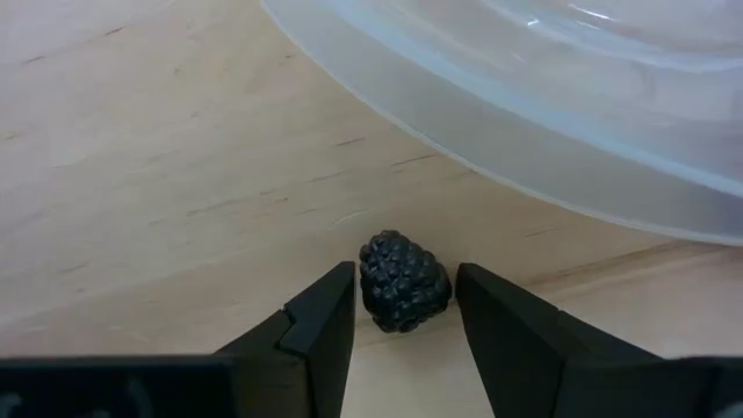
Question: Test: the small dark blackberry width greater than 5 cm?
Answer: no

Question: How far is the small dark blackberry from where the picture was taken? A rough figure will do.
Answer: Looks like 10 cm.

